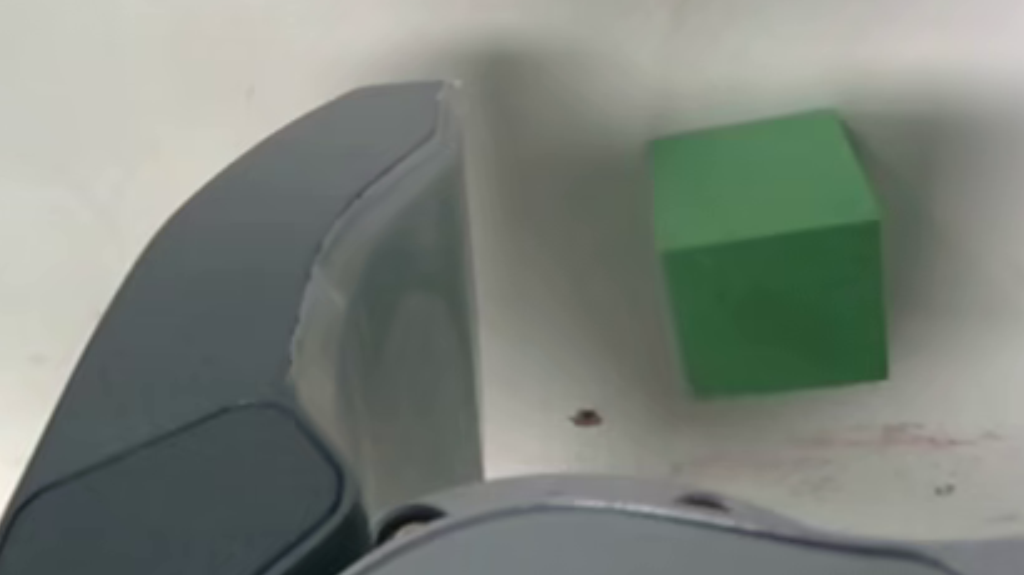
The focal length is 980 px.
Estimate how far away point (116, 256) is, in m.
0.242
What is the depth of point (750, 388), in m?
0.190
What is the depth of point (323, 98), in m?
0.210
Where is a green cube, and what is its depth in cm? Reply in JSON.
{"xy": [768, 218], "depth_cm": 17.5}
